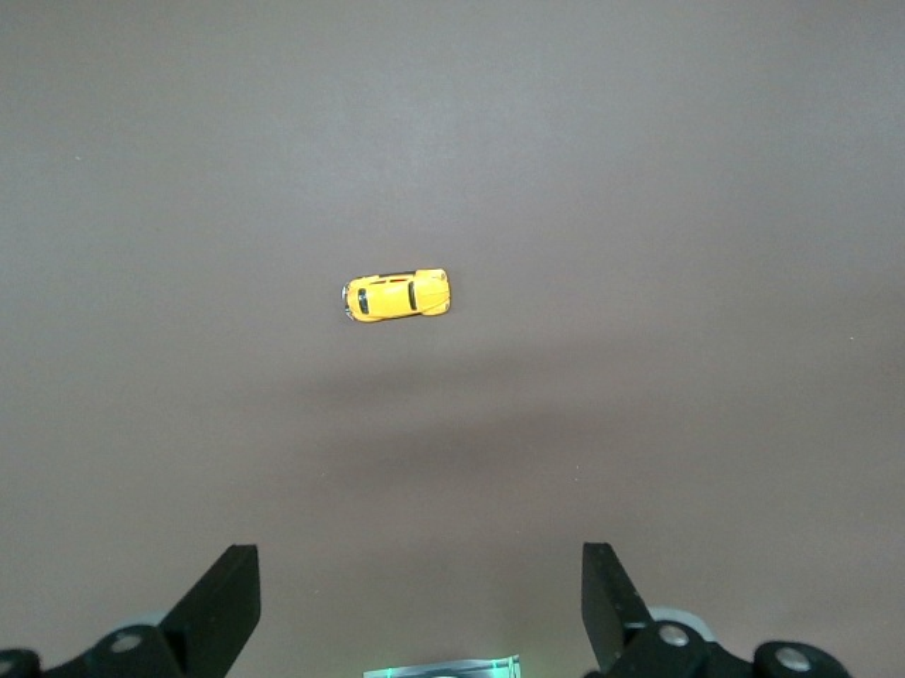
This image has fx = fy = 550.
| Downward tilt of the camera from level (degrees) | 78 |
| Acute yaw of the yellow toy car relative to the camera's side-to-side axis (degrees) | 4 |
